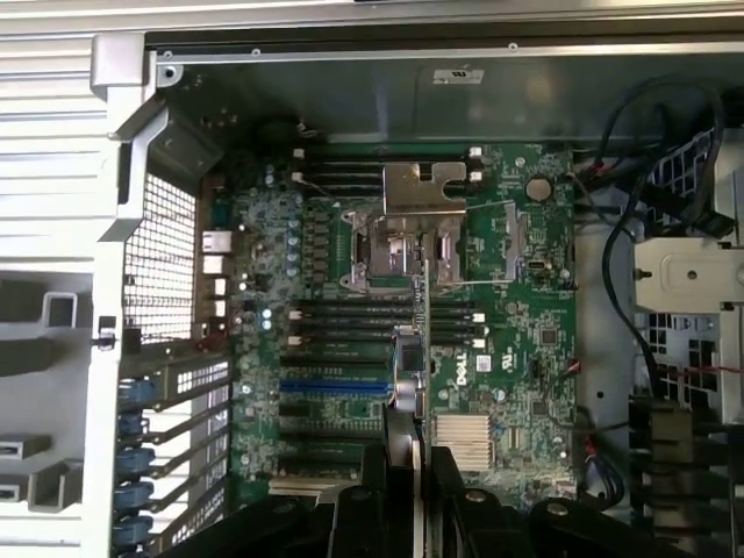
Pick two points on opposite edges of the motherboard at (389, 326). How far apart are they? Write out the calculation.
Actual span ≈ 29.2 cm
Edges: (228, 326), (574, 326)
Span in pixels = 574 − 228 = 346 px
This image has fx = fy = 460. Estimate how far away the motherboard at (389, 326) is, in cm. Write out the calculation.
Distance = focal length × actual span ÷ span in pixels = 460 × 29.2 ÷ 346 = 38.8 cm
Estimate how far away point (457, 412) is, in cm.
38.0
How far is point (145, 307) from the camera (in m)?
0.285
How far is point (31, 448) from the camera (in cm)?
39.7
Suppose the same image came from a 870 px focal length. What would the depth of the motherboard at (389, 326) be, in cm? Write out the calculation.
Distance = focal length × actual span ÷ span in pixels = 870 × 29.2 ÷ 346 = 73.4 cm
